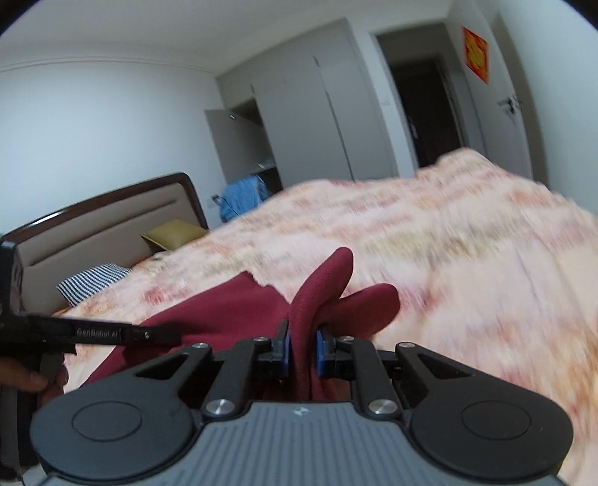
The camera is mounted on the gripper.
Q1. What's the z-distance of the yellow pillow at (172, 234) from the camera (metres)? No need to be exact.
A1. about 1.8 m

Q2. Which is further off, the checked pillow at (93, 282) or the surface at (101, 160)?
A2. the surface at (101, 160)

Q3. Which is at less depth: the padded headboard at (97, 232) or the surface at (290, 234)?
A3. the surface at (290, 234)

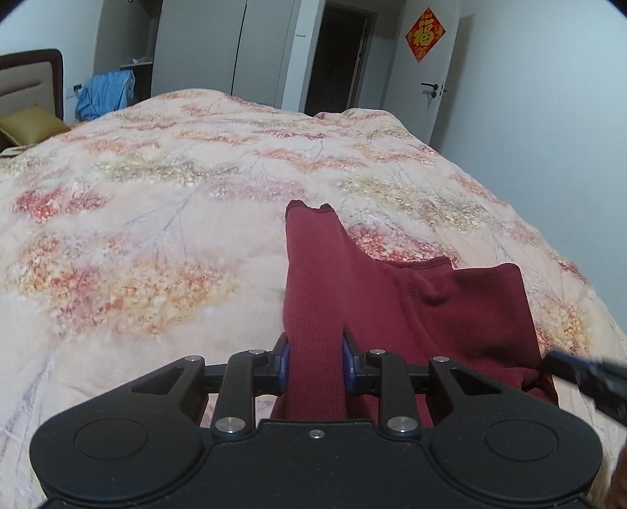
Q4. What's the z-distance of the surface at (269, 109) from the camera (metres)? No need to be exact.
A4. about 1.3 m

Q5. Which is further off, the floral quilt at (156, 204) or the surface at (478, 409)?
A5. the floral quilt at (156, 204)

Q6. Which is at less depth: the surface at (491, 106) or the surface at (522, 354)?
A6. the surface at (522, 354)

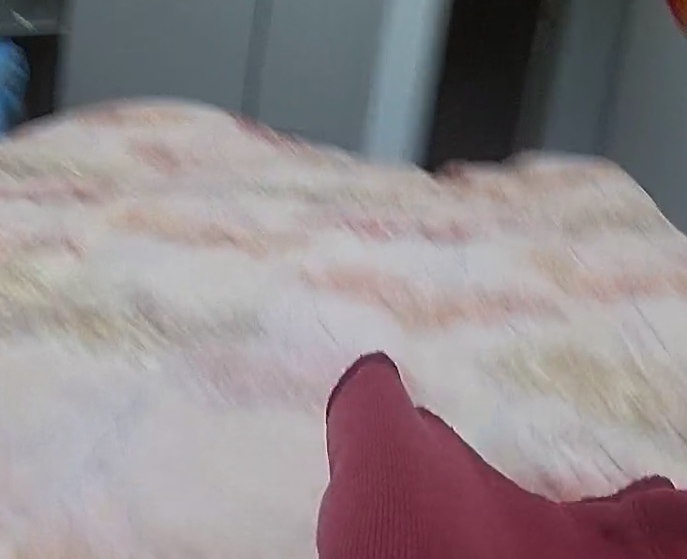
Q7. What's the z-distance of the surface at (160, 432) from the camera (metres)? No need to be exact.
A7. about 0.4 m

Q8. Which is further off, the surface at (636, 386) or the open doorway at (509, 31)?
A8. the open doorway at (509, 31)

Q9. Which is at less depth: the surface at (677, 344) or the surface at (664, 193)?
A9. the surface at (677, 344)

